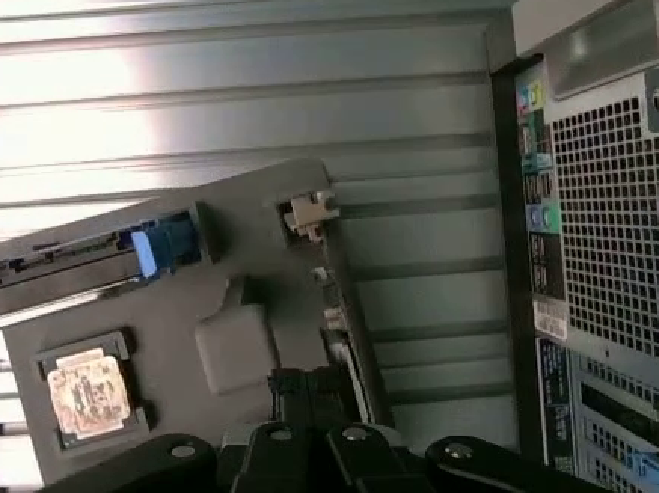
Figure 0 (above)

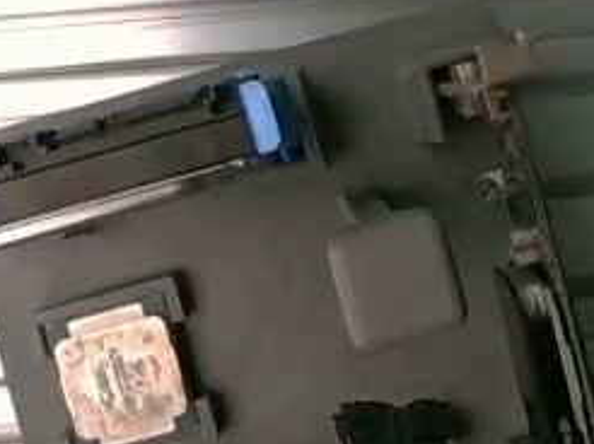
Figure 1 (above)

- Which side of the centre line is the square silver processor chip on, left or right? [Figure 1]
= left
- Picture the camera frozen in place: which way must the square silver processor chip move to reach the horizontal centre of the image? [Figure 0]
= right
